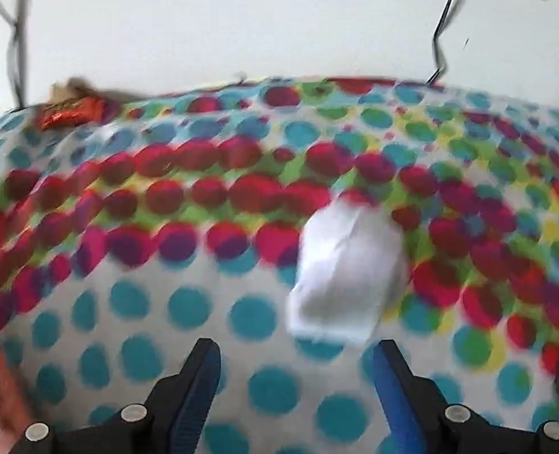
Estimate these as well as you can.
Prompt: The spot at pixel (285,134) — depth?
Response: 0.237 metres

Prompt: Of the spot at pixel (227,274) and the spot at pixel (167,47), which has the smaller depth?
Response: the spot at pixel (227,274)

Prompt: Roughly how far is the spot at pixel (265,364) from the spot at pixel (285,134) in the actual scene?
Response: 0.154 metres

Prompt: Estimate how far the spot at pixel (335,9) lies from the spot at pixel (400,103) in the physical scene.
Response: 0.091 metres

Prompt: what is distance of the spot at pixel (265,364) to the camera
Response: 0.157 metres

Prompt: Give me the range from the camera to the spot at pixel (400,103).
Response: 0.253 metres

